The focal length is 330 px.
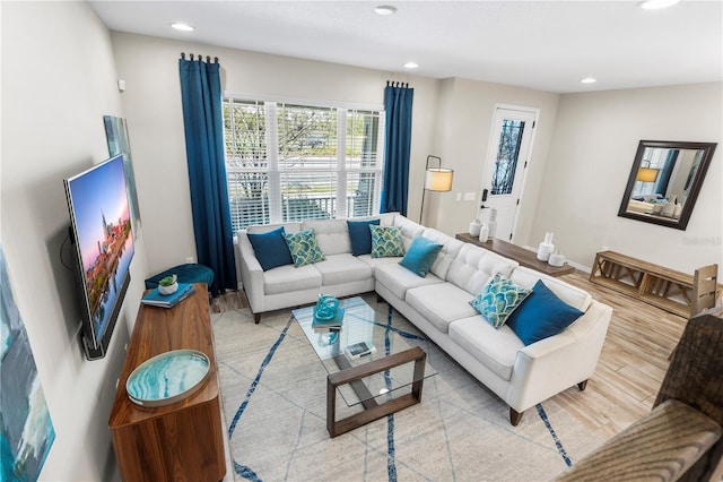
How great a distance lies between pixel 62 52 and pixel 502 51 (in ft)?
10.2

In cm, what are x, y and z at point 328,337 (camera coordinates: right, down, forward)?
(-25, 73, 250)

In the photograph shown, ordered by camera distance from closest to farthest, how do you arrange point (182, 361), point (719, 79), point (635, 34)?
1. point (182, 361)
2. point (635, 34)
3. point (719, 79)

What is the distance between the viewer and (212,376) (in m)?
1.76

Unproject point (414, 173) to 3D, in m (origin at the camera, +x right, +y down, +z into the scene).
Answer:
(0.76, -0.97, 4.77)

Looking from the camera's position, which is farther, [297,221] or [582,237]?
[582,237]

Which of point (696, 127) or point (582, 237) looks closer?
point (696, 127)

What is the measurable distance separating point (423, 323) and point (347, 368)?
3.38ft

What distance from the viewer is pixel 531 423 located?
7.43 feet

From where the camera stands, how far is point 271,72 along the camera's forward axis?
11.8ft

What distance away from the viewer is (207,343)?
2047 millimetres

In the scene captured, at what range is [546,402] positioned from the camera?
2.47 m

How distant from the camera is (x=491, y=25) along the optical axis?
2.30 m

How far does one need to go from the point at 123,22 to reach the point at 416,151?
3401mm

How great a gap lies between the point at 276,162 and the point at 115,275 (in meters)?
2.39

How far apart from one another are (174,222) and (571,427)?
3.95m

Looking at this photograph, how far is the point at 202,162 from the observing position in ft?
11.3

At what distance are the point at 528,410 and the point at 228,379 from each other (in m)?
2.23

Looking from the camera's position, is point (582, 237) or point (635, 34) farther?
point (582, 237)

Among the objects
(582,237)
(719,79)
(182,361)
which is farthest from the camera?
(582,237)

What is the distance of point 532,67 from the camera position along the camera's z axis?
345 centimetres

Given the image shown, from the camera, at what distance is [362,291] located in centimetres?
372

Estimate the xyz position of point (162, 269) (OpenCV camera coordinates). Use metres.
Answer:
(-2.17, 0.31, 3.60)
